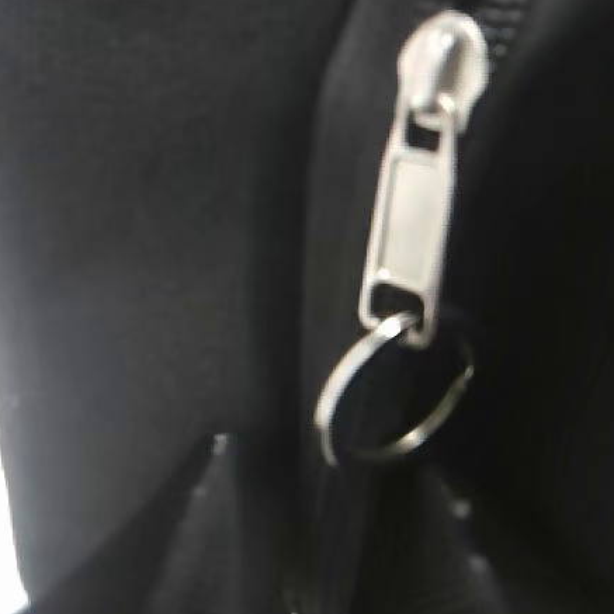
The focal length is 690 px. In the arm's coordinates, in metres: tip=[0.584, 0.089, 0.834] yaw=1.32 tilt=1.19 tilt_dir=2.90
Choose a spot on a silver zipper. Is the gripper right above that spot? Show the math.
Silver zipper: at (419, 194)
Going straight down, the gripper lands at: (322, 487)
Error right in the picture: about 0.014 m
Error up in the picture: about 0.011 m
Picture right, in the arm's axes = (cos(yaw), sin(yaw)) = (cos(1.32), sin(1.32)) = (0.248, 0.969)
Picture up, in the arm's axes = (-sin(yaw), cos(yaw)) = (-0.969, 0.248)
Move = error right * picture right + error up * picture up = 0.014 * (0.248, 0.969) + 0.011 * (-0.969, 0.248) = (-0.007, 0.016) m
Goal = tip + move = (0.584, 0.089) + (-0.007, 0.016) = (0.577, 0.105) m
Distance to move = sqrt((-0.007)^2 + 0.016^2) = 0.017 m
Lined up (within 0.02 m)? 0.017 < 0.02, so yes
